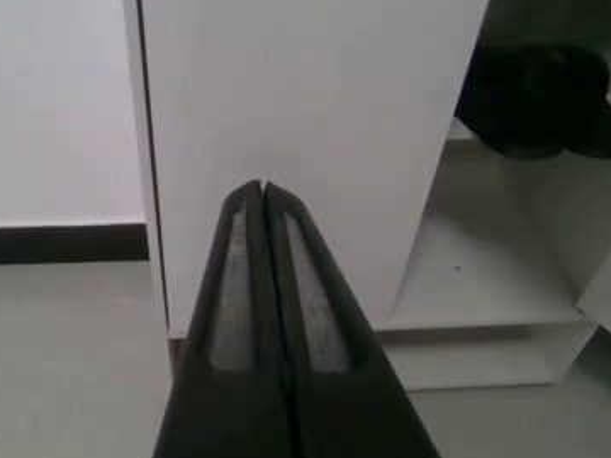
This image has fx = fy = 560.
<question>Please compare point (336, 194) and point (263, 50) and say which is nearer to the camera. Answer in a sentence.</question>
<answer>The nearer to the camera, of point (336, 194) and point (263, 50), is point (263, 50).</answer>
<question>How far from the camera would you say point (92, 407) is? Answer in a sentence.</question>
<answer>Point (92, 407) appears at a camera distance of 65.5 cm.</answer>
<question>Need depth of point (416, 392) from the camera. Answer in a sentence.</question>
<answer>Along the camera's viewing axis, point (416, 392) is 73.8 cm out.</answer>
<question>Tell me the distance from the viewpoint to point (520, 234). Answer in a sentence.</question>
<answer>From where the picture was taken, point (520, 234) is about 76.6 cm away.</answer>
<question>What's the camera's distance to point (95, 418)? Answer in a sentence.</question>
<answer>From the viewpoint of this photo, point (95, 418) is 64.7 cm away.</answer>
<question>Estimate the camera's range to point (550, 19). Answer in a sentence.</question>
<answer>As far as I can tell, point (550, 19) is 71.2 cm from the camera.</answer>
